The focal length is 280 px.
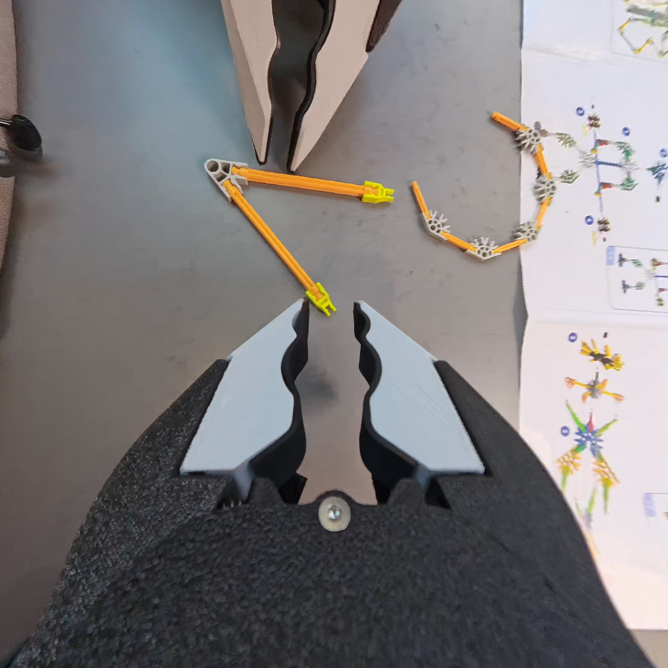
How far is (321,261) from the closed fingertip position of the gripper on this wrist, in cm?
3.6

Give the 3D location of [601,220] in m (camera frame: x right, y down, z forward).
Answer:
(0.187, -0.080, 0.196)

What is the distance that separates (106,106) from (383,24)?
0.156 m

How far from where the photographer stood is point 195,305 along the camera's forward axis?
0.161 meters

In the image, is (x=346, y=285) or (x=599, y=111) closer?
(x=346, y=285)

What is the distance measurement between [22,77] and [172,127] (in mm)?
81

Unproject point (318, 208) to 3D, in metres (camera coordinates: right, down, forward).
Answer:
(-0.010, -0.077, 0.172)

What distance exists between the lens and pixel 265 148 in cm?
15.4

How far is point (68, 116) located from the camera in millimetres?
157

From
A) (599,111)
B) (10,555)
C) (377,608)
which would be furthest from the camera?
(599,111)

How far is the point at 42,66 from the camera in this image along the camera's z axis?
0.511 ft

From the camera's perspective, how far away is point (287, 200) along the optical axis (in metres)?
0.170

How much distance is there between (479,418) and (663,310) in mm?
232

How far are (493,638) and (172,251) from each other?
190 millimetres

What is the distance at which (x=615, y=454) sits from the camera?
0.186 meters

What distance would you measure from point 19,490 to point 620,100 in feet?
1.475

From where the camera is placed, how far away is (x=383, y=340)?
106 mm

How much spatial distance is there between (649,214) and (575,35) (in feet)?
0.454

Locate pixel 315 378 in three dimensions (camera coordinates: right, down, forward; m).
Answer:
(-0.011, 0.027, 0.167)

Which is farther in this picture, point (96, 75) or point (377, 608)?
point (96, 75)

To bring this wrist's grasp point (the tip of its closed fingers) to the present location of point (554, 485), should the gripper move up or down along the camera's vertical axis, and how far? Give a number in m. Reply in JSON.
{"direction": "down", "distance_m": 0.047}

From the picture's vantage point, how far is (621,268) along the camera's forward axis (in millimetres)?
196

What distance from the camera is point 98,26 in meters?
0.161

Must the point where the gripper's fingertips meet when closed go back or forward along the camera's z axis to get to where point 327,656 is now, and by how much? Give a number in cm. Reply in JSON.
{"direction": "back", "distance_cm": 11.5}

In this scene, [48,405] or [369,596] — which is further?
[48,405]

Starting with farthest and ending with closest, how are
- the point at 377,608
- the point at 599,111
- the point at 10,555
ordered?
1. the point at 599,111
2. the point at 10,555
3. the point at 377,608

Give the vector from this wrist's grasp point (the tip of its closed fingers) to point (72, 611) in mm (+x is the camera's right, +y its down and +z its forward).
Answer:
(-41, 57, -109)
